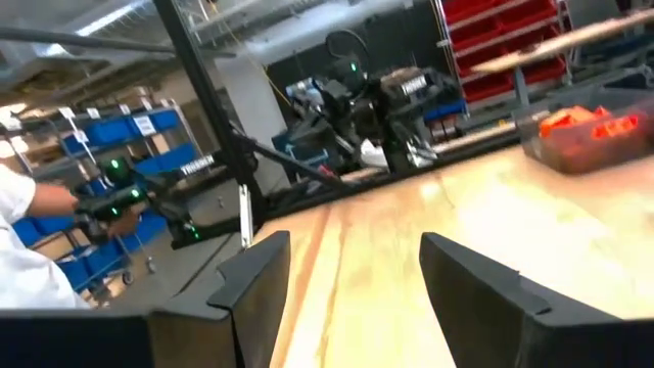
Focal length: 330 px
(1) Would point (x=459, y=214) be farther from the viewpoint than point (x=117, y=274)?
Solution: No.
(2) For this image, is the camera closer to point (x=264, y=48) or not, when compared with point (x=408, y=149)?
Solution: No.
(3) what is distance of point (x=441, y=147) to the camera
Solution: 84.7cm.
(4) From the camera's point of view, which is nearer: point (x=498, y=229) or point (x=274, y=70)?
Solution: Point (x=498, y=229).
(5) Determine the distance from point (x=459, y=214) to point (x=408, y=149).
Solution: 26.8cm.
